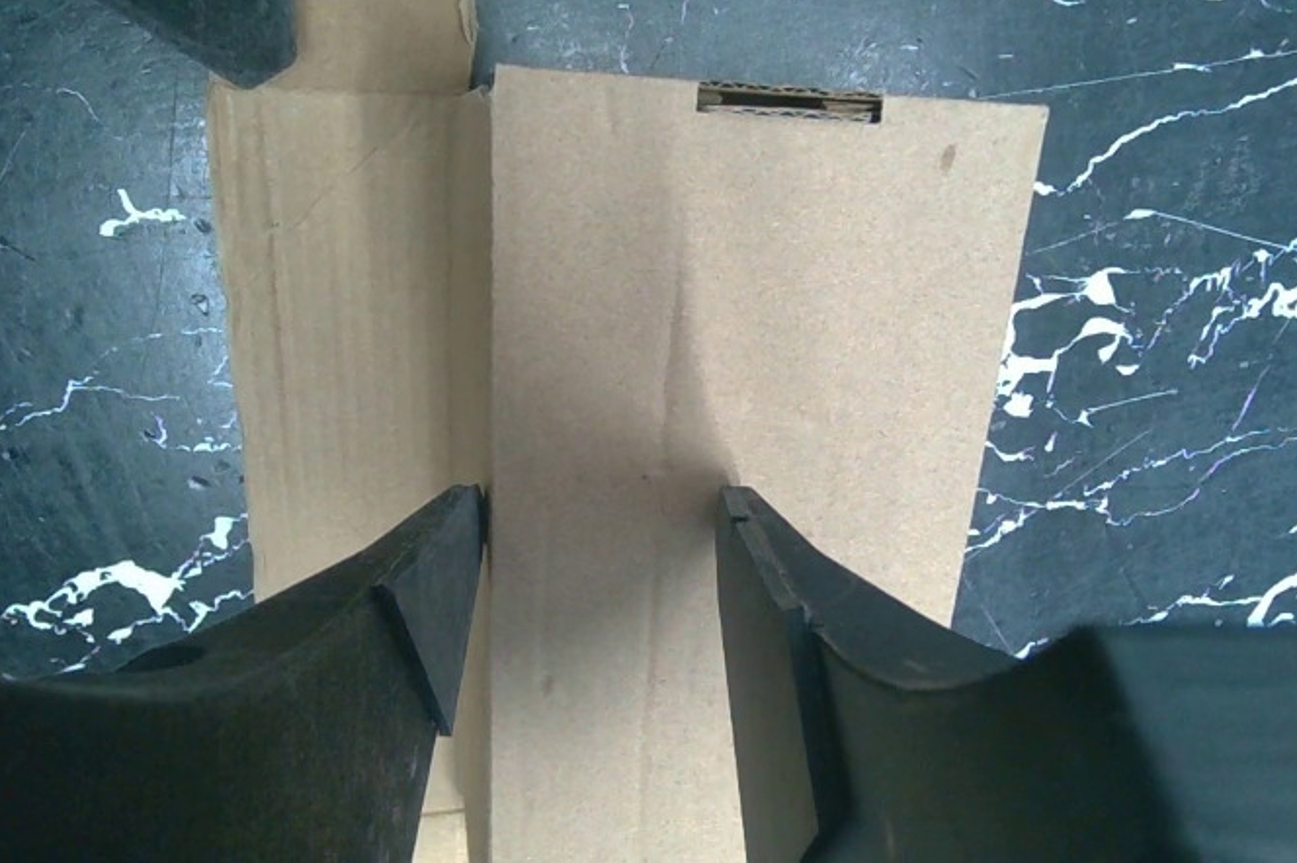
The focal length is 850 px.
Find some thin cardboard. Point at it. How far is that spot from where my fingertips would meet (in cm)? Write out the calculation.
Where the fingertips would meet: pixel (593, 503), depth ~ 14.9 cm
Thin cardboard: pixel (749, 278), depth ~ 13.8 cm
Forward = object depth - fingertip depth = 13.8 - 14.9 = -1.1 cm
Right of the fingertips ~ 2.6 cm
Down from the fingertips ~ -3.8 cm
Total distance = sqrt(forward**2 + right**2 + down**2) = sqrt((-1.1)**2 + 2.6**2 + (-3.8)**2) = 4.7 cm
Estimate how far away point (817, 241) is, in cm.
13.7
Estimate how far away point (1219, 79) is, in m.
0.196
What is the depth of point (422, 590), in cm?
10.4
